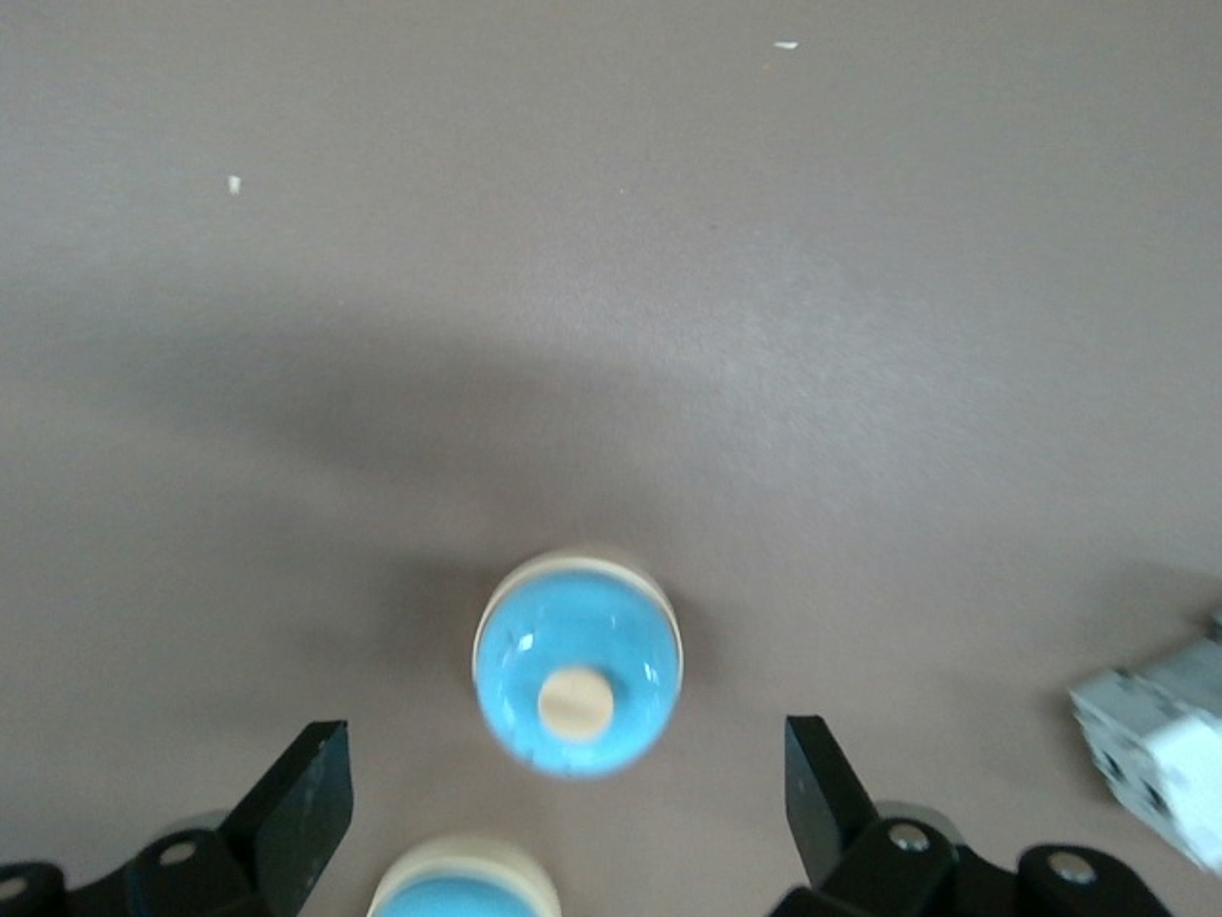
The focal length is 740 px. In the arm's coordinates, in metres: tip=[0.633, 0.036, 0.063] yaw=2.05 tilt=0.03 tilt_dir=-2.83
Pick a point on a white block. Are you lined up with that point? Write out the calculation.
White block: at (1167, 747)
Where the gripper would land: (572, 681)
Error right in the image: about 0.163 m
Error up in the image: about -0.024 m
Image right, in the arm's axes = (cos(yaw), sin(yaw)) = (cos(2.05), sin(2.05)) = (-0.461, 0.887)
Image up, in the arm's axes = (-sin(yaw), cos(yaw)) = (-0.887, -0.461)
Move = error right * image right + error up * image up = 0.163 * (-0.461, 0.887) + (-0.024) * (-0.887, -0.461) = (-0.054, 0.156) m
Target = tip + move = (0.633, 0.036) + (-0.054, 0.156) = (0.579, 0.192) m
Distance to move = sqrt((-0.054)^2 + 0.156^2) = 0.165 m
Lined up (within 0.02 m)? 0.165 >= 0.02, so no
